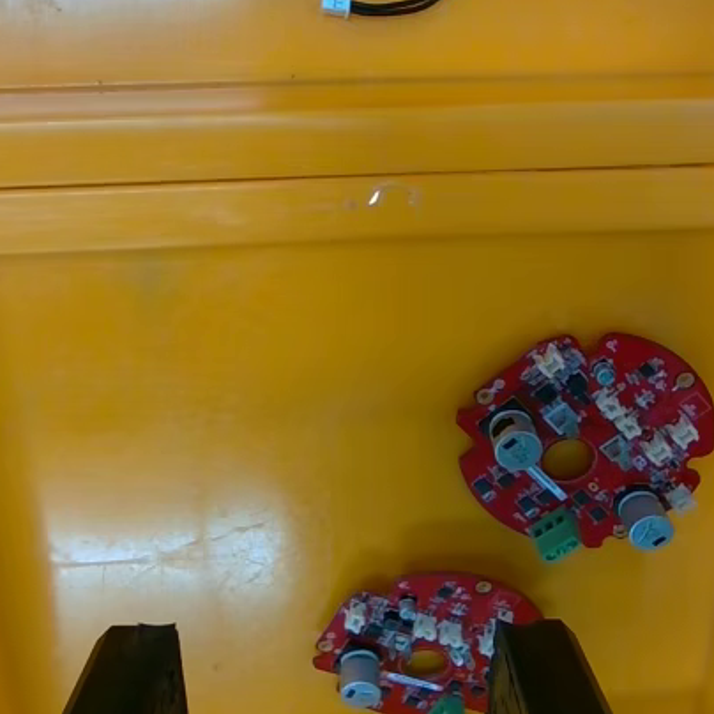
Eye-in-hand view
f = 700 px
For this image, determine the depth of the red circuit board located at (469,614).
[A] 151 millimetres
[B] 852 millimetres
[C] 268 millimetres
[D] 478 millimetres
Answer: C
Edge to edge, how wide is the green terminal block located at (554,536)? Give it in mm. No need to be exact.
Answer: 17 millimetres.
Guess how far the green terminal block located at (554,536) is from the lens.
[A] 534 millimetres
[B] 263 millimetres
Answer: B
